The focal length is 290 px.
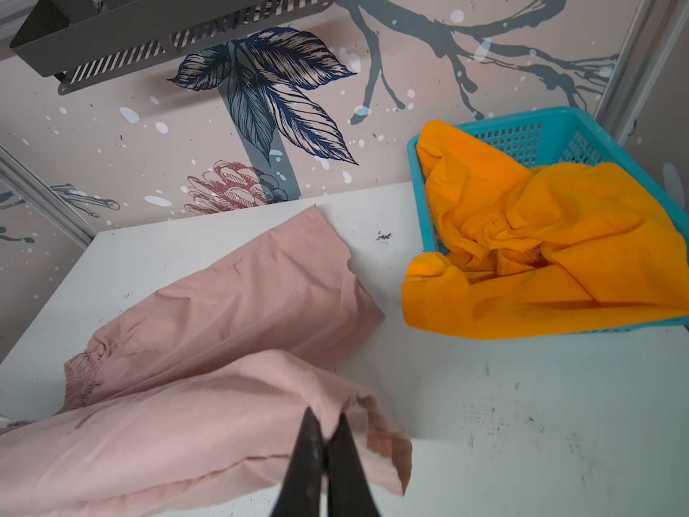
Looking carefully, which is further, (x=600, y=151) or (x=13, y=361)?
(x=13, y=361)

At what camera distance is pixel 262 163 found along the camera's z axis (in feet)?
2.02

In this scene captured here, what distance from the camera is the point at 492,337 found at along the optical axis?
27.4 centimetres

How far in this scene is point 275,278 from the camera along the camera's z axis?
50.2 centimetres

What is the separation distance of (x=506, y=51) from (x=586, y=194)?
257 mm

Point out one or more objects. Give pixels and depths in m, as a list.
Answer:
- orange shorts (539, 241): 0.376 m

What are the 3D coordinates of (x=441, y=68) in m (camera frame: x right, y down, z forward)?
(0.156, -0.292, 0.483)

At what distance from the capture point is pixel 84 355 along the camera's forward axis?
1.570 ft

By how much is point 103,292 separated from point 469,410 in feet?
2.38

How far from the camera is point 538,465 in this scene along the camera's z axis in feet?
1.02

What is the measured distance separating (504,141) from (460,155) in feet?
0.30

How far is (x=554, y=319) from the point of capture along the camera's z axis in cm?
27.9

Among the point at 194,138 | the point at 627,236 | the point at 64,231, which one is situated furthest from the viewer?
the point at 64,231

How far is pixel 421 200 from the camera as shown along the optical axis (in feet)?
1.38

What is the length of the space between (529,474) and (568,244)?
0.23 meters

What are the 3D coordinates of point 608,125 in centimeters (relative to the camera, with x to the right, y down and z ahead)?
(43.0, -20.5, 50.4)

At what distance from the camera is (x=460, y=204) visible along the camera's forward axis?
0.50 metres

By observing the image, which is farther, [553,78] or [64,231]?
[64,231]
